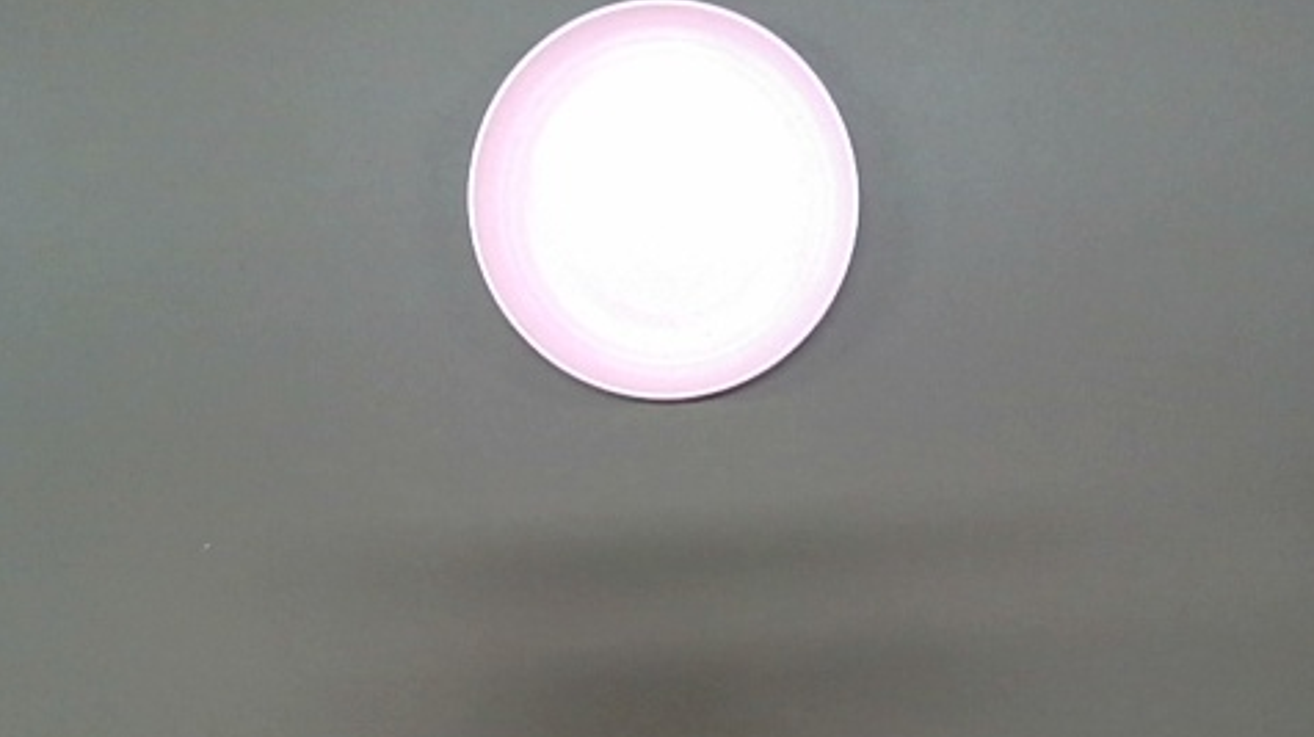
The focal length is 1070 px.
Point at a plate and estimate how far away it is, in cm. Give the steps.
Location: (663, 166)
Edges: (470, 198), (857, 198)
Size in the image = 857 - 470 = 387 px
Actual size ≈ 20.1 cm
Depth = focal length · actual size / size in the image = 1070 · 20.1 / 387 = 55.6 cm
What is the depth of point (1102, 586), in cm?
59.6
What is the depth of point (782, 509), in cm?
59.2
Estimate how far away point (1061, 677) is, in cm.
60.5
